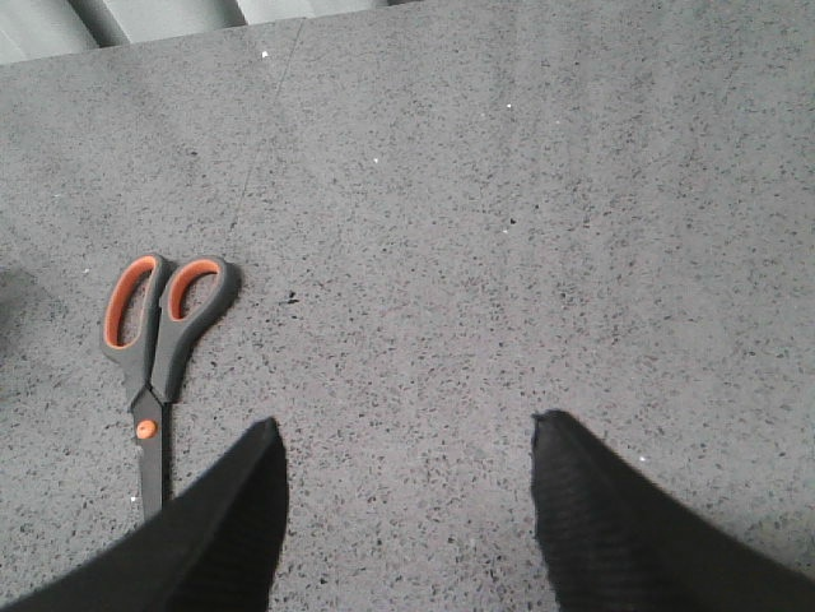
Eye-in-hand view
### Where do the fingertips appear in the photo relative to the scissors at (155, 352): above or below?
below

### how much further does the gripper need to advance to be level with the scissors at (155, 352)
approx. 0.212 m

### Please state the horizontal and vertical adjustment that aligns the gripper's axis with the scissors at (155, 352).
left: 0.137 m and down: 0.080 m

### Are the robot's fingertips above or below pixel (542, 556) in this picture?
above

